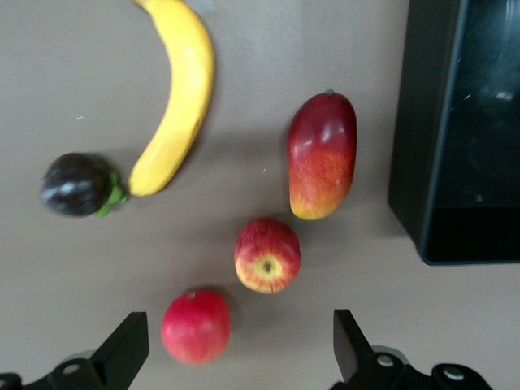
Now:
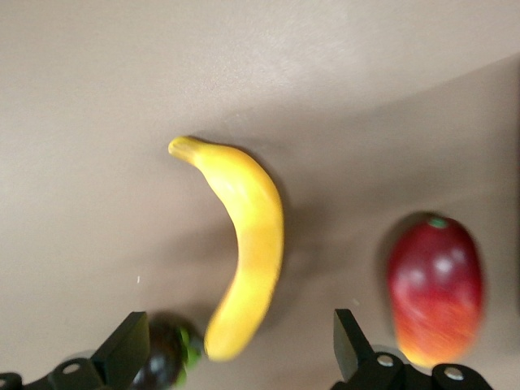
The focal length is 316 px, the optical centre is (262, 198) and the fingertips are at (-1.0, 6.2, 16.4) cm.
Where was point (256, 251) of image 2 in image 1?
[185, 90]
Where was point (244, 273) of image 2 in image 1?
[171, 112]
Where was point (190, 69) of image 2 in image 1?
out of view
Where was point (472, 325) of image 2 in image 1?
[341, 176]
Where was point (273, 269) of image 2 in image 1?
[197, 109]
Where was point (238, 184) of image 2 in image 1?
[179, 27]
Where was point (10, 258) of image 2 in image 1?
out of view
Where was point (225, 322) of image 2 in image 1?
[149, 158]
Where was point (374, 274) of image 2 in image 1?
[282, 148]
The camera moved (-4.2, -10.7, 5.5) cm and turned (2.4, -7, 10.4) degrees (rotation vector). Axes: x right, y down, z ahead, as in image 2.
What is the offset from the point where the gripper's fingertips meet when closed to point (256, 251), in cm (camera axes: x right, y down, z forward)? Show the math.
In image 1: (185, 90)
Lens distortion: small
Without the rotation = (185, 90) rotated by (-2.4, 7, -10.4) degrees = (209, 119)
Shift in y = 119 - 251 = -132 px
Pixels from centre = 119 - 198 = -79 px
Depth = (focal length * move down - pixels from centre * move ahead) / shift = (316 * (-10.7) - (-79) * 5.5) / (-132) = (-3381.2 - (-434.5)) / (-132) = -2946.7 / (-132) = 22.3 cm
Right of the camera = (x - centre x) * depth / focal length = (256 - 262) * 22.3 / 316 = -0.4 cm
Down from the camera = (y - centre y) * depth / focal length = (251 - 198) * 22.3 / 316 = 3.7 cm
Offset = (right, down, depth) - fingertips = (-0.4, 3.7, 22.3) - (-1.0, 6.2, 16.4) = (0.6, -2.5, 5.9) cm
If I closed now, would that point be between the fingertips? no
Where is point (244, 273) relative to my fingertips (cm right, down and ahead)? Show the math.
In image 1: (171, 112)
Lens distortion: small
Without the rotation = (171, 112) rotated by (-2.4, 7, -10.4) degrees = (200, 142)
Shift in y = 142 - 273 = -131 px
Pixels from centre = 142 - 198 = -56 px
Depth = (focal length * move down - pixels from centre * move ahead) / shift = (316 * (-10.7) - (-56) * 5.5) / (-131) = (-3381.2 - (-308)) / (-131) = -3073.2 / (-131) = 23.5 cm
Right of the camera = (x - centre x) * depth / focal length = (244 - 262) * 23.5 / 316 = -1.3 cm
Down from the camera = (y - centre y) * depth / focal length = (273 - 198) * 23.5 / 316 = 5.6 cm
Offset = (right, down, depth) - fingertips = (-1.3, 5.6, 23.5) - (-1.0, 6.2, 16.4) = (-0.3, -0.6, 7.1) cm
If I closed now, would that point be between the fingertips? no
